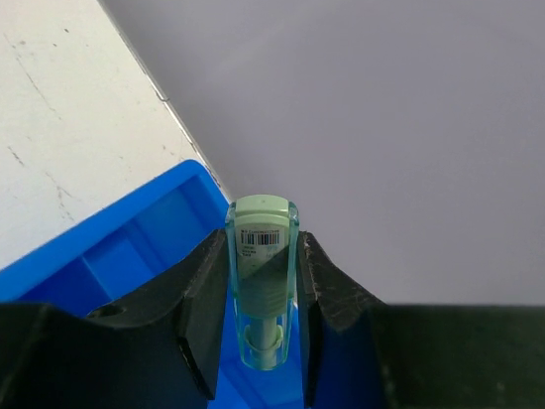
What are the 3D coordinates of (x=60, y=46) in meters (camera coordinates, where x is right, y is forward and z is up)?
(-0.167, 0.302, 0.124)

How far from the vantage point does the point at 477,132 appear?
1.222 feet

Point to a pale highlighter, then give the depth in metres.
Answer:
(262, 292), 0.129 metres

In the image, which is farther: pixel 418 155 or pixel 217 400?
pixel 418 155

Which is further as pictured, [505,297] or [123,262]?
[505,297]

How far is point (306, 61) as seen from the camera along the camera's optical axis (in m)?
0.387

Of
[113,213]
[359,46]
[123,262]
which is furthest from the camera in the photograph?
[359,46]

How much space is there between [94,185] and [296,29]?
0.240 metres

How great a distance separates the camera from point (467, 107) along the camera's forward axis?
36.6 cm

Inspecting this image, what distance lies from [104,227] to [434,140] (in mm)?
330

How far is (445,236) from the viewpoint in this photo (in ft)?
1.392

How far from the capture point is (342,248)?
1.512ft

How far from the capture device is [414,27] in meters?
0.349

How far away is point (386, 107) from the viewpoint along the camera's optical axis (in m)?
0.385

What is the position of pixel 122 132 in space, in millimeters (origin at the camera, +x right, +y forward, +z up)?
(-124, 320, 59)

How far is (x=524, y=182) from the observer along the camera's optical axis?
380mm

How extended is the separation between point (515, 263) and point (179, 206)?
368mm

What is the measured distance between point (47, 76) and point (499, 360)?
325mm
